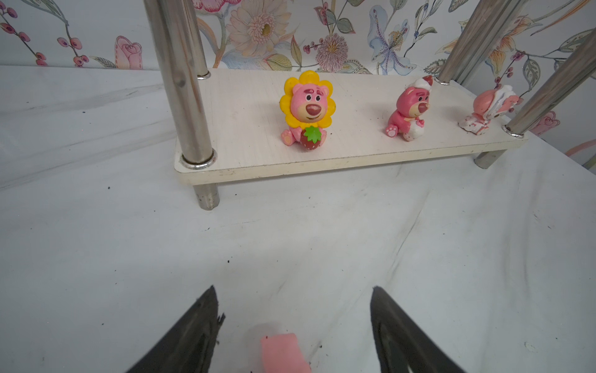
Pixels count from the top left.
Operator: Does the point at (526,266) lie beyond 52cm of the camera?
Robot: No
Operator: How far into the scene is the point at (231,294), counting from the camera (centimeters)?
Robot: Somewhere near 18.6cm.
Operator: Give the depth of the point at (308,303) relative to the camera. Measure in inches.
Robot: That's 7.5in.
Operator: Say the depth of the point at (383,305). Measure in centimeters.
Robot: Close to 8.2cm.
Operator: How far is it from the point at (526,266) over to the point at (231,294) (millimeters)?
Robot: 345mm
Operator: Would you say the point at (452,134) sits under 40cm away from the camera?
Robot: Yes
